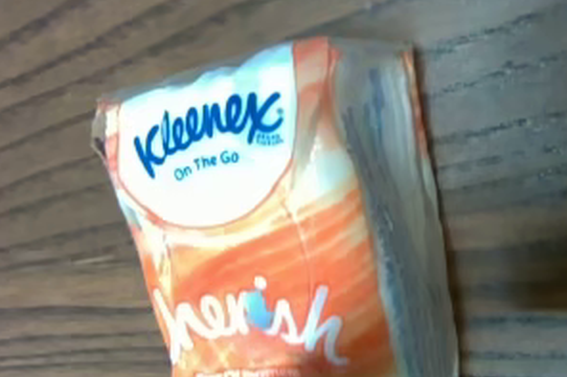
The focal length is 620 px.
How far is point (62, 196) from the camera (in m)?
0.147
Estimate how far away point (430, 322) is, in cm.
10.8
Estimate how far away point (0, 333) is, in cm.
16.8
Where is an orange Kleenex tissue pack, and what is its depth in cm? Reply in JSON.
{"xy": [265, 152], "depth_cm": 9.0}
